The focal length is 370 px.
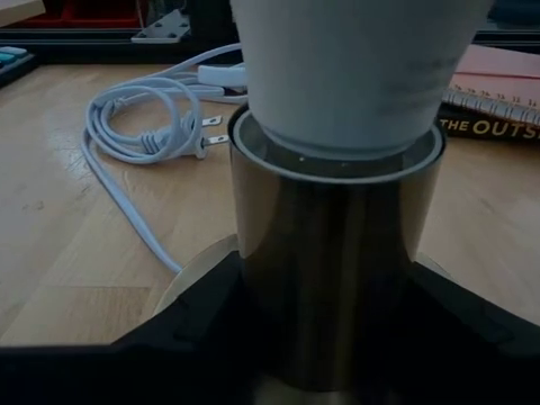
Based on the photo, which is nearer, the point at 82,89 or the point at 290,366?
the point at 290,366

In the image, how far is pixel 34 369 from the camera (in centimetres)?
3.6

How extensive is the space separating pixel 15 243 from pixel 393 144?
0.568ft

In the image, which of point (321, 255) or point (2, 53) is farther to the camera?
point (2, 53)

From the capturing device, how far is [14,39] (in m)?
0.380

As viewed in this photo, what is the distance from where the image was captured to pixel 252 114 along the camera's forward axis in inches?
2.66

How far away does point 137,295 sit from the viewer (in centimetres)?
14.3

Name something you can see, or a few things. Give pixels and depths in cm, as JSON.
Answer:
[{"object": "silvery socket post", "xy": [260, 282], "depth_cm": 8.0}]

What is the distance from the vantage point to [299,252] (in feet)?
0.225

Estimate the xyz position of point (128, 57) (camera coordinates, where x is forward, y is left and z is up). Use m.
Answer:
(0.361, 0.138, 0.142)

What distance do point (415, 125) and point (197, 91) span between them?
251 mm

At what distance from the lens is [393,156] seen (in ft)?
0.205

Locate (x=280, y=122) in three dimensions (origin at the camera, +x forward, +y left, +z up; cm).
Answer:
(6.1, -0.2, 1.3)

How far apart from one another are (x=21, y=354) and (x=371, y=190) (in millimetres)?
51

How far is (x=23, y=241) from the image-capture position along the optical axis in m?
0.167

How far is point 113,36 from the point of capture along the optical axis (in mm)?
378

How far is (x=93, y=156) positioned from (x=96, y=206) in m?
0.052

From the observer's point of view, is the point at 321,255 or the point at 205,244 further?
the point at 205,244
